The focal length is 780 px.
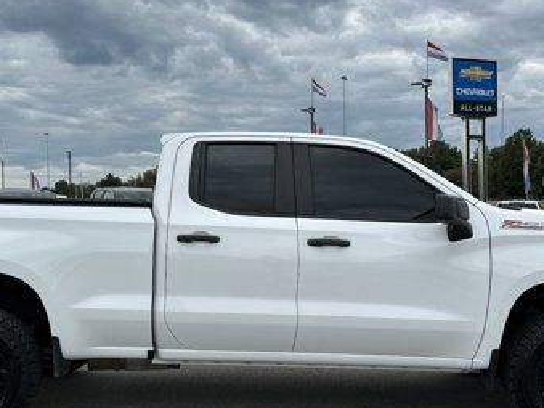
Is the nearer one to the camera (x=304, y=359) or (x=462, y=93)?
(x=304, y=359)

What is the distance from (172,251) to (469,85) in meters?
23.5

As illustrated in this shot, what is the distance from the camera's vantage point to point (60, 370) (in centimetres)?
493

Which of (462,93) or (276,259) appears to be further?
(462,93)

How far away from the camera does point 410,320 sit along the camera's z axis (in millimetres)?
4783

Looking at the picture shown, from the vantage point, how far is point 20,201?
4858mm

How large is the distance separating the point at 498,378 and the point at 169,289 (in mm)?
2234

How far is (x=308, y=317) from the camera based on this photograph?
15.6ft

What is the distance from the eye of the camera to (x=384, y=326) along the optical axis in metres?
4.78

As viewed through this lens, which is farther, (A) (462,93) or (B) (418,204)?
(A) (462,93)

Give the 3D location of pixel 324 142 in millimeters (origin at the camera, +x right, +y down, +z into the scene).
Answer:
(343, -401, 5060)

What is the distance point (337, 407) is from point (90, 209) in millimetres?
2304

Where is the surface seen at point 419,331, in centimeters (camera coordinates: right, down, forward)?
(90, 78, 480)

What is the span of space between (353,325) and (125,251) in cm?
147

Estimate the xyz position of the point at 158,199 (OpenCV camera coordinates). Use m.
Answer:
(-0.72, -0.02, 4.90)

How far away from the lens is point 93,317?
4795 millimetres

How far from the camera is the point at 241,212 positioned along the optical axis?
16.0 ft

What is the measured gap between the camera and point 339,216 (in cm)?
489

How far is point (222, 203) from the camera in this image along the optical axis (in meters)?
4.92

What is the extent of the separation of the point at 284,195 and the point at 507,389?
1843mm

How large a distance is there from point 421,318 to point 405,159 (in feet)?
3.32
